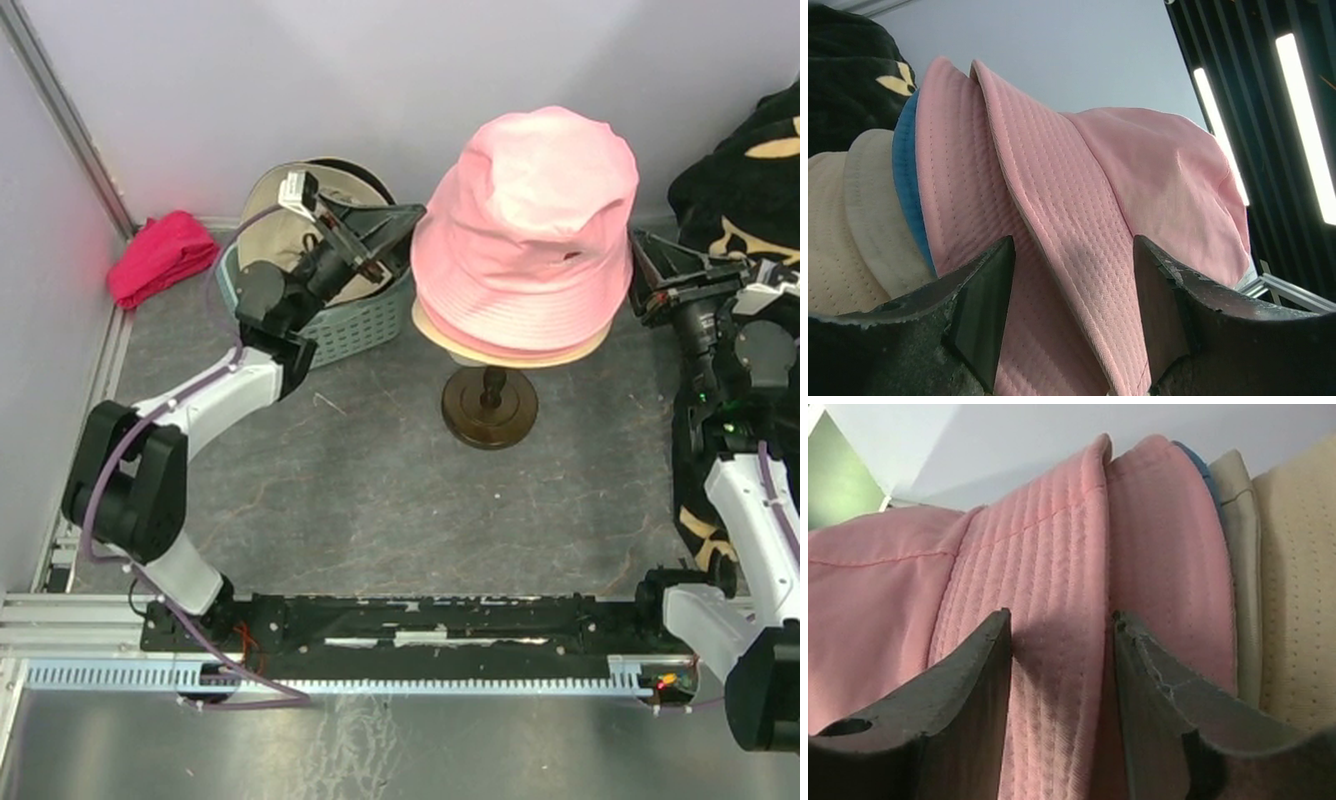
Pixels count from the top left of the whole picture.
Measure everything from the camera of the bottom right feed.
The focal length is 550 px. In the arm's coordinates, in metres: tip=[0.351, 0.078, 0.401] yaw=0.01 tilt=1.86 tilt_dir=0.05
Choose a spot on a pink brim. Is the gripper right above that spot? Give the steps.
Pink brim: pixel (1040, 564)
Spot straight below the gripper: (1061, 627)
Error right in the picture: about 0.017 m, after correcting for the viewing angle (in raw pixels, the point is left of the landing spot)
Error up in the picture: about -0.003 m
Picture right, in the arm's axes = (cos(yaw), sin(yaw)) = (cos(0.01), sin(0.01)) = (1.000, 0.010)
Picture up, in the arm's axes = (-sin(yaw), cos(yaw)) = (-0.010, 1.000)
Move = error right * picture right + error up * picture up = 0.017 * (1.000, 0.010) + (-0.003) * (-0.010, 1.000) = (0.017, -0.003) m
Goal = tip + move = (0.351, 0.078) + (0.017, -0.003) = (0.368, 0.075) m
Distance to move = sqrt(0.017^2 + (-0.003)^2) = 0.017 m
Lined up (within 0.02 m)? 0.017 < 0.02, so yes
